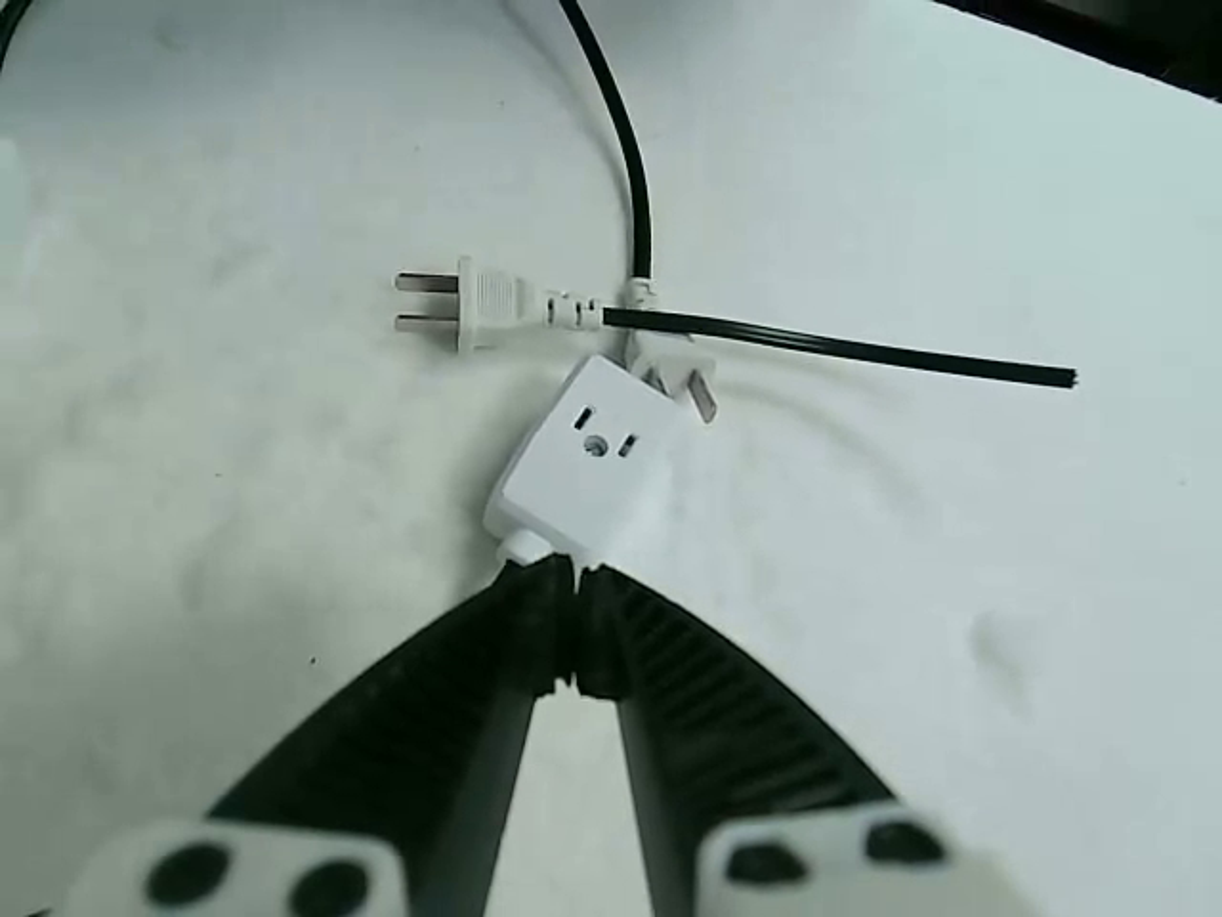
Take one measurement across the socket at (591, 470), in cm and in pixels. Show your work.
Real size ≈ 3.1 cm
Edges: (533, 430), (635, 500)
Size in the image = √((635 - 533)² + (500 - 430)²) = 124 px
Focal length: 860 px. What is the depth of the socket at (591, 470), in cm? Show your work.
Depth = focal length × real size / size in the image = 860 × 3.1 / 124 = 21.5 cm
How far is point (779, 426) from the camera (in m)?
0.259
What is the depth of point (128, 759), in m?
0.173
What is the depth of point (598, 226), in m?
0.281
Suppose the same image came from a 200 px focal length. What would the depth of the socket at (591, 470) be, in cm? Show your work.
Depth = focal length × real size / size in the image = 200 × 3.1 / 124 = 5.0 cm
